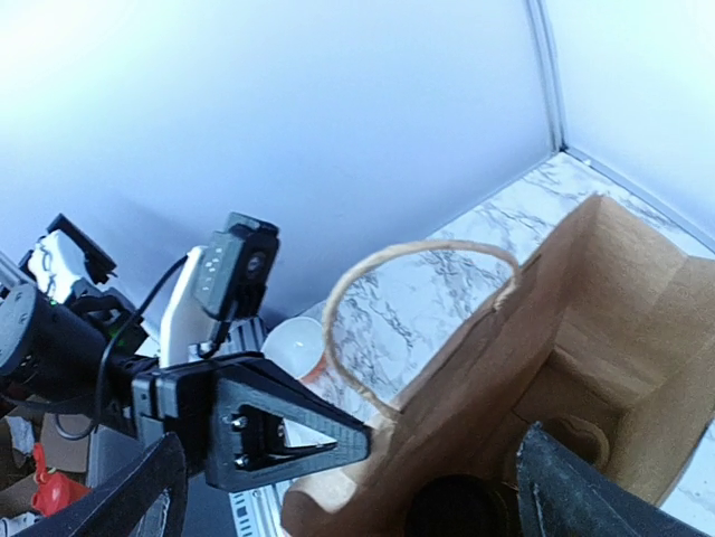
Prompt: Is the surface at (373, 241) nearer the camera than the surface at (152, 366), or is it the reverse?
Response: The surface at (152, 366)

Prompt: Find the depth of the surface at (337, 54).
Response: 51.0 cm

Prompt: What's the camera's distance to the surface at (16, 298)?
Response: 16.7 cm

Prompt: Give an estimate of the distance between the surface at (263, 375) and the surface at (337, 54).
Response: 48.5 cm

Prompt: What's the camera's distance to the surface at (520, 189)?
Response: 67.0 cm

